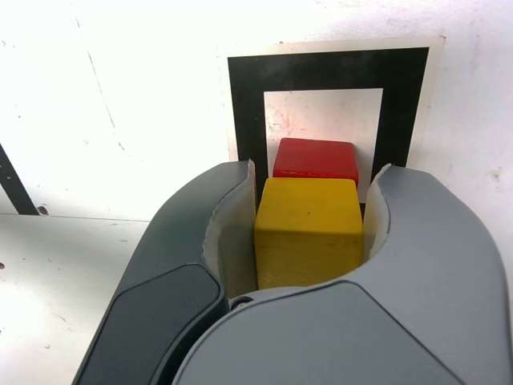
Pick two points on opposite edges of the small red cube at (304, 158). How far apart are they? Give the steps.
Physical size ≈ 4.0 cm
Edge pixels: (276, 155), (356, 164)
Apparent size = √((356 - 276)² + (164 - 155)²) = 81 px
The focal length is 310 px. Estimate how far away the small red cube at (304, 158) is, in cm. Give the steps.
Distance = focal length × physical size / apparent size = 310 × 4.0 / 81 = 15.3 cm
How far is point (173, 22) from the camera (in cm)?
15.8
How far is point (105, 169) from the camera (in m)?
0.214
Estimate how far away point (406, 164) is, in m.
0.176
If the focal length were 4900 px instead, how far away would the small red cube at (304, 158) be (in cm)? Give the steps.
Distance = focal length × physical size / apparent size = 4900 × 4.0 / 81 = 242.0 cm
